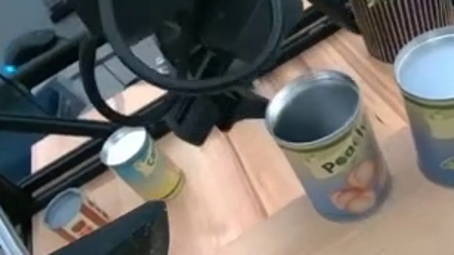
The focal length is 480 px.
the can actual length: 11.5 cm
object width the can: 6.2 cm
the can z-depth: 32.5 cm
